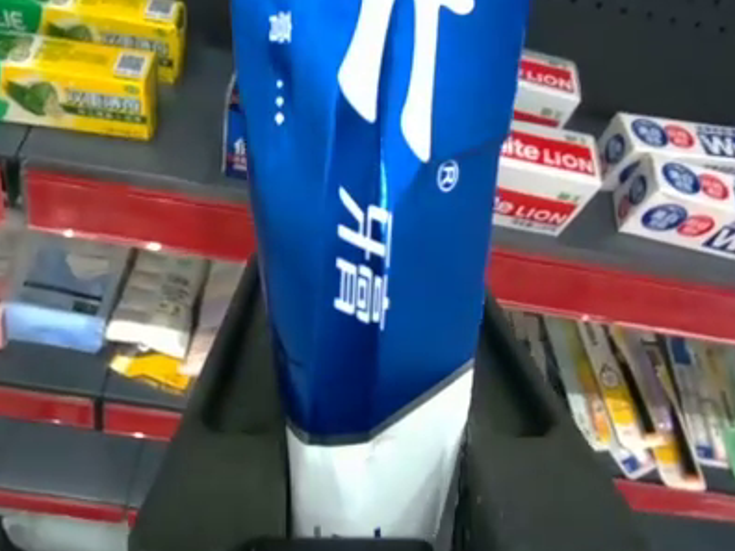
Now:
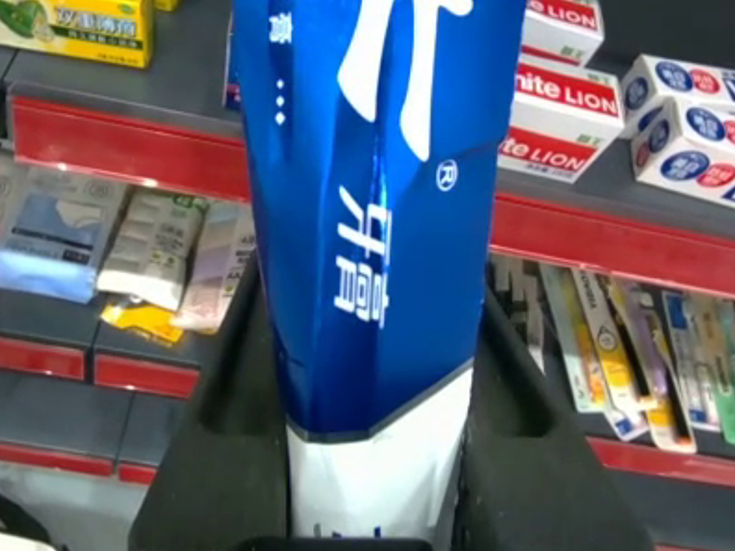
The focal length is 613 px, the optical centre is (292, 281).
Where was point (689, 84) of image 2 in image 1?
[664, 139]
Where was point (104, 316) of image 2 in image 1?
[113, 365]
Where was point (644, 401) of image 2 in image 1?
[650, 438]
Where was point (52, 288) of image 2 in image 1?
[63, 339]
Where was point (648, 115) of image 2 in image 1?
[627, 170]
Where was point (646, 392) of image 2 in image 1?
[652, 429]
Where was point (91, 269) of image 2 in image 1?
[101, 320]
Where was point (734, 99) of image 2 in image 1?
[708, 152]
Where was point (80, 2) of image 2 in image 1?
[89, 84]
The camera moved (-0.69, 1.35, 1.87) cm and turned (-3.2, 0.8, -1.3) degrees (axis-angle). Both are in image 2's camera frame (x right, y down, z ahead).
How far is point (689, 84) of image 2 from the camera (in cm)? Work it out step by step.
Match in image 1: (664, 139)
Lens distortion: too large to triangulate
Depth ≈ 39.2 cm
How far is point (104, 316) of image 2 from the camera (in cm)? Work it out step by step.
Match in image 1: (113, 365)
Lens distortion: small
Without the rotation = (113, 365) rotated by (3.2, -0.8, 1.3) degrees = (103, 326)
Parallax in y = 326 - 316 = 10 px
Pixels from centre = 326 - 281 = 45 px
Depth = (focal length * move down - pixels from centre * move ahead) / parallax = (613 * 1.35 - 45 * 1.87) / 10 = (827.55 - 84.15) / 10 = 743.4 / 10 = 74.3 cm
